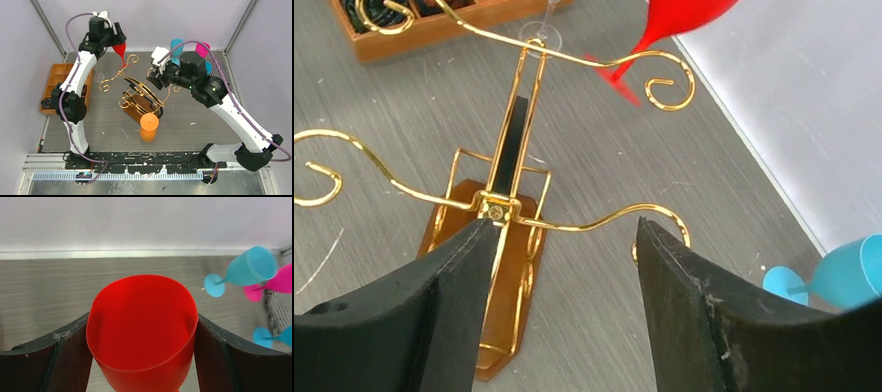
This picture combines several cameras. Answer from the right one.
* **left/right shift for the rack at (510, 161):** 3.3 centimetres left
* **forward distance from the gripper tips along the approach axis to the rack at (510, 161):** 9.0 centimetres
